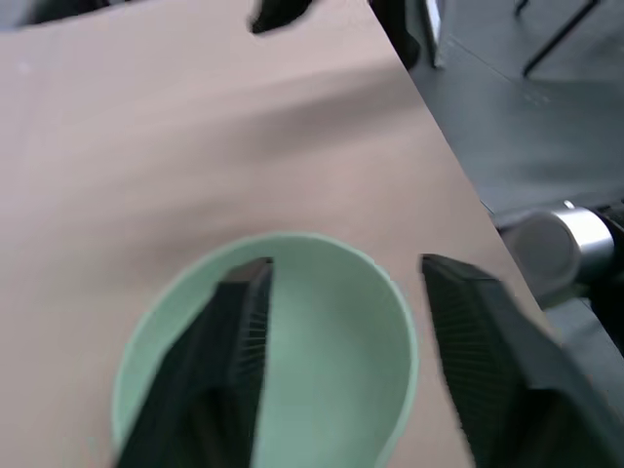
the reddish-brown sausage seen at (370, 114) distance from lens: not in this picture
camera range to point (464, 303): 7 centimetres
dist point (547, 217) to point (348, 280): 30 centimetres
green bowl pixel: (327, 370)
